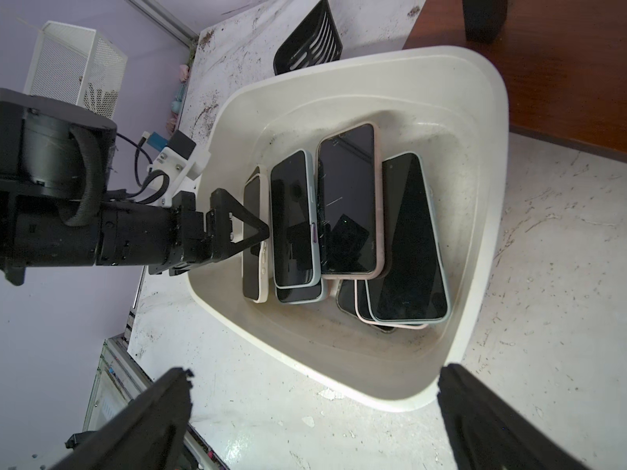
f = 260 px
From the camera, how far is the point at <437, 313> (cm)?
Close to 22.6cm.
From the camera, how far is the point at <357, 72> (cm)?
It's roughly 26.5cm from the lens.
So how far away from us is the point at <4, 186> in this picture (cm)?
I'd estimate 16.1cm.
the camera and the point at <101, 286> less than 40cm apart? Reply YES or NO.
NO
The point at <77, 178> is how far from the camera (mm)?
Around 181mm.
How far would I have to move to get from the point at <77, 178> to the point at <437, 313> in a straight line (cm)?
Around 28.9cm, point to point.
